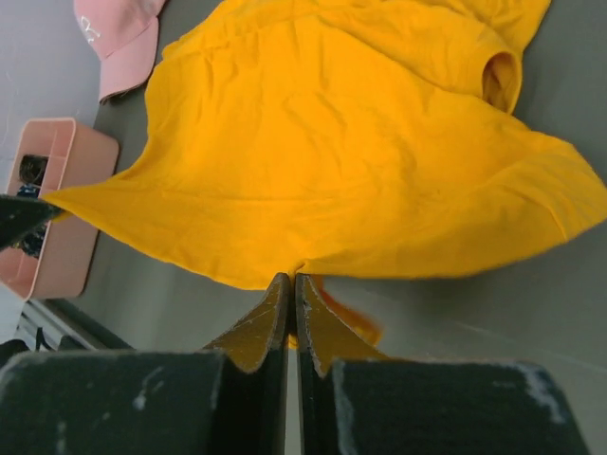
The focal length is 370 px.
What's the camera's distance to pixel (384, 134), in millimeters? 351 millimeters
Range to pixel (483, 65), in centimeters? 28.5 centimeters
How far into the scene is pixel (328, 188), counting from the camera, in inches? 15.3 inches
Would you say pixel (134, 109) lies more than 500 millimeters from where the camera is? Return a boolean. true
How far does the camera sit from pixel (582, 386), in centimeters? 25.2 centimeters
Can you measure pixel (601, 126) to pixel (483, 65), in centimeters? 9.6 centimeters
